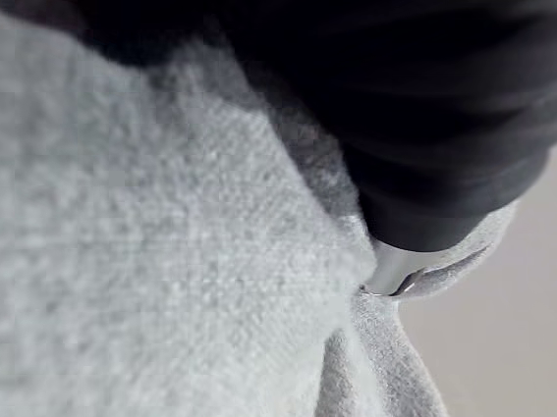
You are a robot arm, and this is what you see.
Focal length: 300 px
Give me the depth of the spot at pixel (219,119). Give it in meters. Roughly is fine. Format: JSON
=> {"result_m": 0.07}
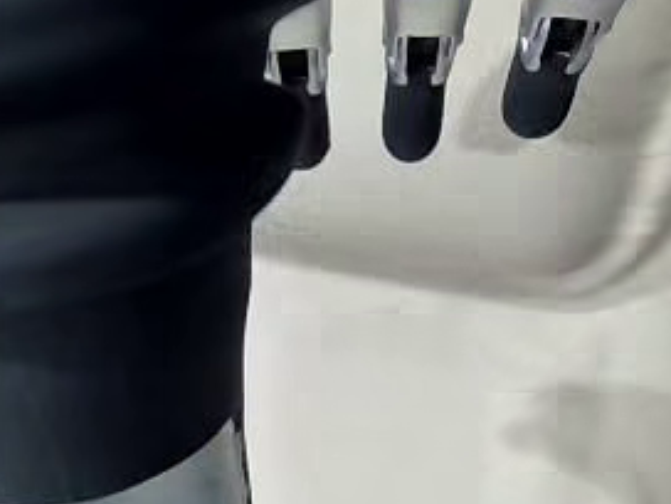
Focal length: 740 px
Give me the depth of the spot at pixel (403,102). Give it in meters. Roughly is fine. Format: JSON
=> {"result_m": 0.17}
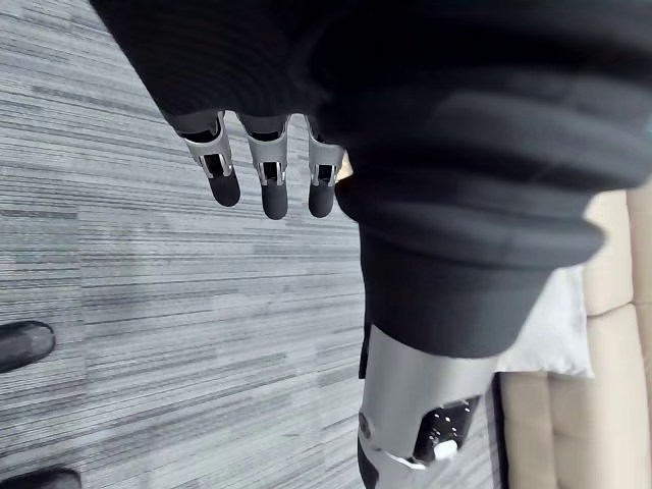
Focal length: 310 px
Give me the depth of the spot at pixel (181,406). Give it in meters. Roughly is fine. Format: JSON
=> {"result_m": 0.57}
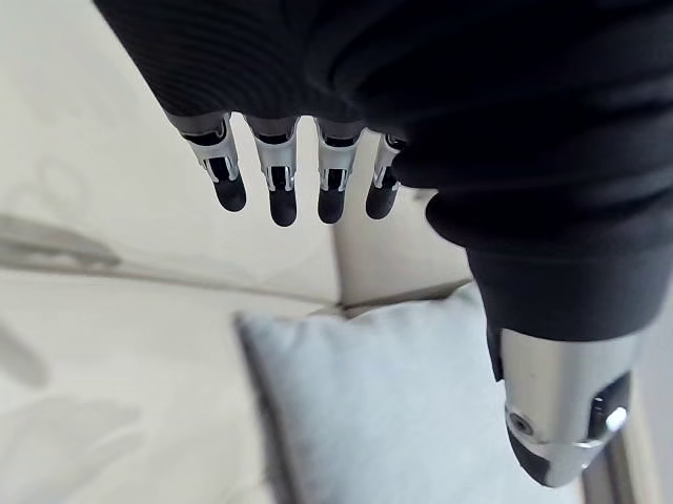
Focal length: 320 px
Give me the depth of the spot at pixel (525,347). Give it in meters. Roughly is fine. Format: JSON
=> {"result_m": 0.07}
